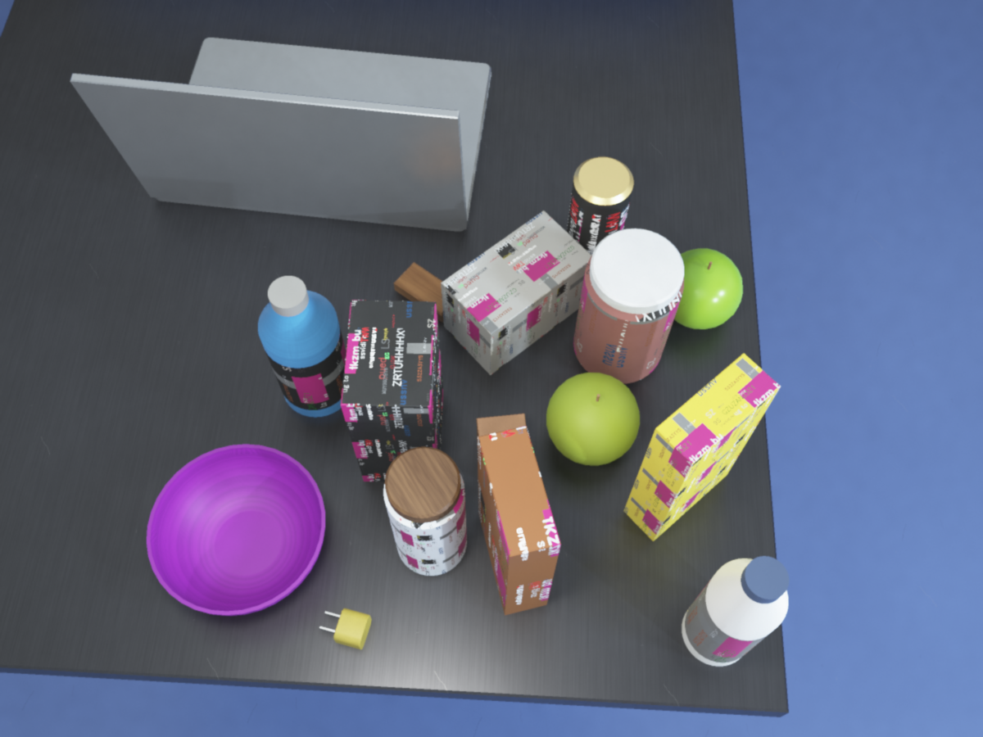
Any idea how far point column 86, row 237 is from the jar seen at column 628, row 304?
56.1 centimeters.
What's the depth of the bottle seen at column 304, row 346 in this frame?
80.6 centimeters.
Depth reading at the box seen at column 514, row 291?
88.2 centimeters.
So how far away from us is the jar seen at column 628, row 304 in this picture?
80.6 centimeters.
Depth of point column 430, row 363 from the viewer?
75.6 centimeters.
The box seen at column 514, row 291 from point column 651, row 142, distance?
29.3 centimeters.
